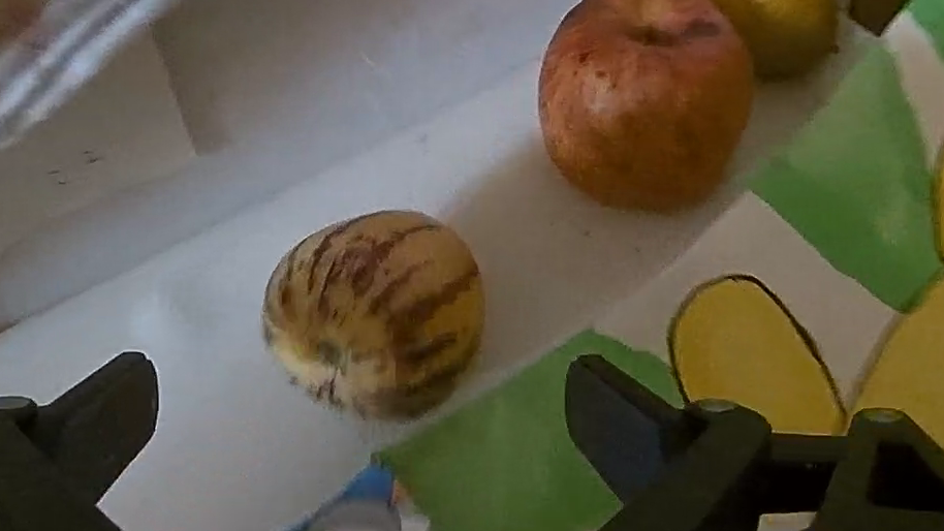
Input: Scanning the picture right to left like Arabic text, which would you reach first, the yellow fruit @ x=372, y=315 or the brown fruit @ x=648, y=77?
a: the yellow fruit b: the brown fruit
Output: b
Input: If this image were projected onto a thin screen and watched from in front of the screen, would the yellow fruit @ x=372, y=315 appear to the left or right of the brown fruit @ x=648, y=77?
a: left b: right
Output: a
